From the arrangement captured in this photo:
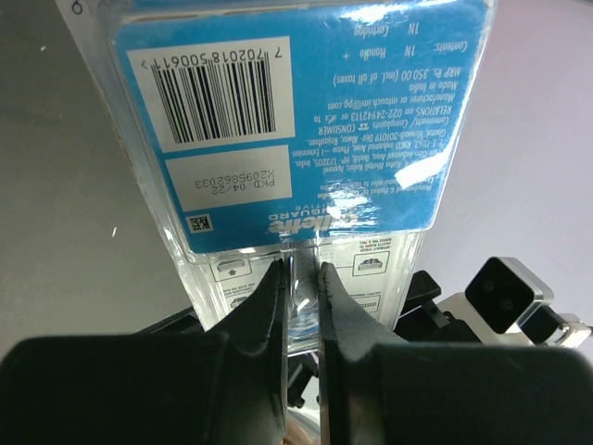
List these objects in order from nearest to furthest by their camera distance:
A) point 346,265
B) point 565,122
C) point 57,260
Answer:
1. point 346,265
2. point 57,260
3. point 565,122

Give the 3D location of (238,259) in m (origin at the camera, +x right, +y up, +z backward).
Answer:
(-0.022, -0.012, -0.126)

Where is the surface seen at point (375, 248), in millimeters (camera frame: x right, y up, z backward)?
(29, -10, -144)

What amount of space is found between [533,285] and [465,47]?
8.37 inches

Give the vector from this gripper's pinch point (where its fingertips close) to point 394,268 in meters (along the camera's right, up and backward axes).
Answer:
(0.039, 0.000, -0.008)

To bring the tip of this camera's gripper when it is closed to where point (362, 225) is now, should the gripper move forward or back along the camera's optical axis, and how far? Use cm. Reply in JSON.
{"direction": "back", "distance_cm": 3.1}

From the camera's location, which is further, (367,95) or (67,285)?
(67,285)

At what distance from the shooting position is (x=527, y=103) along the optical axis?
26.65 inches

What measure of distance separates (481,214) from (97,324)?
0.679 metres

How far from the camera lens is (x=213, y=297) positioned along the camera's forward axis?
14.3 centimetres

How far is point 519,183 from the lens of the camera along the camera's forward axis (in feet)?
2.257

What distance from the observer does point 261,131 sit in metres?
0.091

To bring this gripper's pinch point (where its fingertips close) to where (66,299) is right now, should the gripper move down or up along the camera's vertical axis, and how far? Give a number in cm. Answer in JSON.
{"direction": "down", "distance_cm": 3.0}

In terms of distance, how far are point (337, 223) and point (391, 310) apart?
3.39 inches

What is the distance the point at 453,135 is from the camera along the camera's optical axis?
0.101 metres

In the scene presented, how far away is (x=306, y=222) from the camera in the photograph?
11.2cm

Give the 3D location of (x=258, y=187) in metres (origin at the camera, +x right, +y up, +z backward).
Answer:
(-0.012, 0.010, -0.102)

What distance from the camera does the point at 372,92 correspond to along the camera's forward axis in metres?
0.088

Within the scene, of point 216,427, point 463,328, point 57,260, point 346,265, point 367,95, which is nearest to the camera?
point 216,427

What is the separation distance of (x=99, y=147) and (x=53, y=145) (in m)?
0.025

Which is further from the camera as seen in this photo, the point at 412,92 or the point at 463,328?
the point at 463,328

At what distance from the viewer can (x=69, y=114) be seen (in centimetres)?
16.8

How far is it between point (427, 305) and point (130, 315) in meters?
0.247

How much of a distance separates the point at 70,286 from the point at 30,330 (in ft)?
0.106

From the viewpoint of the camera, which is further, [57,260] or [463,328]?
[463,328]

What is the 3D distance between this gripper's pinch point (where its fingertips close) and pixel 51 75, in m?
0.135

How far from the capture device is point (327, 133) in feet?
0.308
